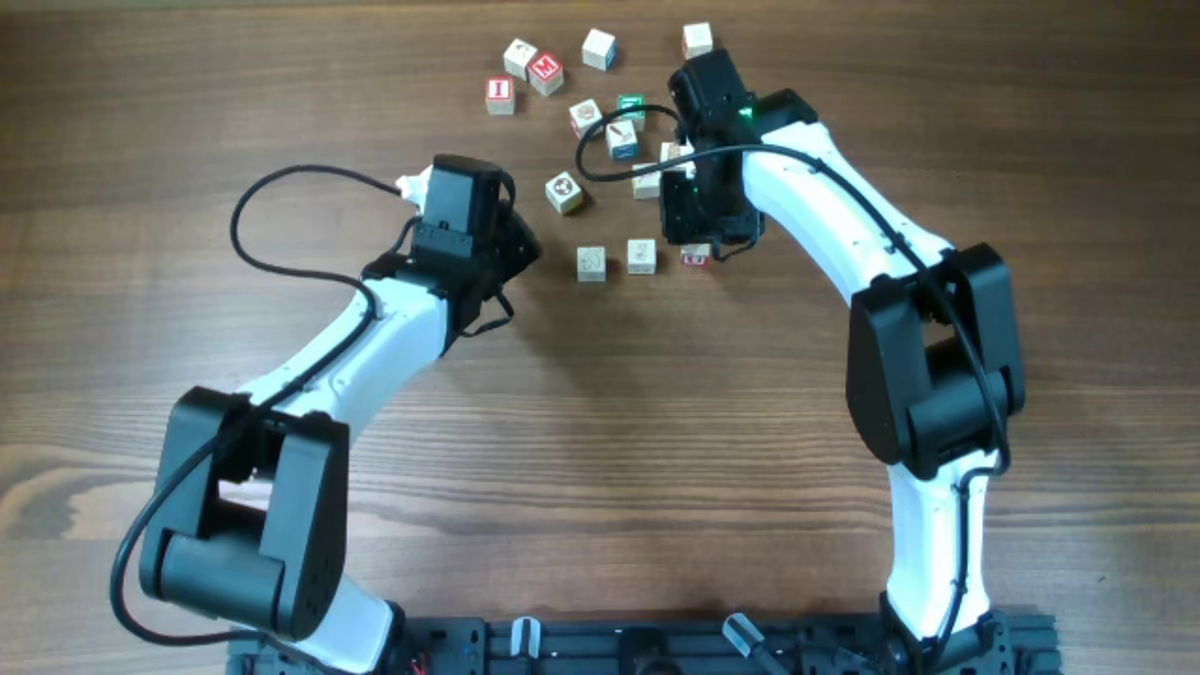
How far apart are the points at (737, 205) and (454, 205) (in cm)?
25.3
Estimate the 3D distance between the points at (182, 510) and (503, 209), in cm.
42.3
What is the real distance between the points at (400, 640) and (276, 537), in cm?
29.2
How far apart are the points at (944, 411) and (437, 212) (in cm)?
39.9
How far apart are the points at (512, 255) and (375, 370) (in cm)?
29.3
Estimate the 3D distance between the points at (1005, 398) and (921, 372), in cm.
6.5
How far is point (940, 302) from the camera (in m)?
0.545
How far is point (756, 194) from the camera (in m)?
0.651
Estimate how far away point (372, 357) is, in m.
0.536
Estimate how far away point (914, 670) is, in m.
0.696
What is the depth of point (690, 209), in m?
0.823
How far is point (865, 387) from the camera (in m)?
0.543
